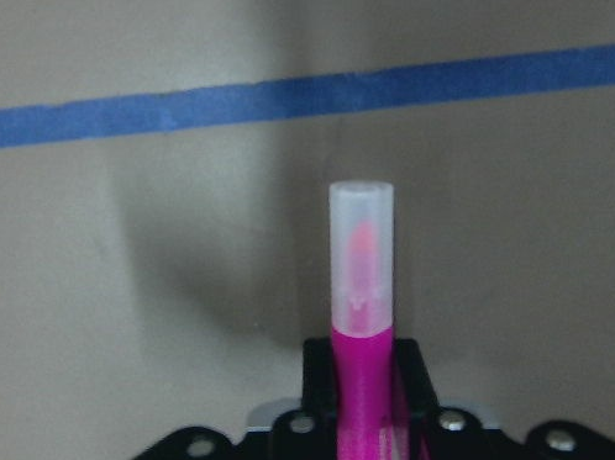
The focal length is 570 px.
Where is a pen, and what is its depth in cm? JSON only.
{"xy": [359, 205], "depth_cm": 14.2}
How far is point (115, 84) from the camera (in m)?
0.151
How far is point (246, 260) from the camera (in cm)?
16.0
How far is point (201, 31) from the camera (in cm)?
14.8
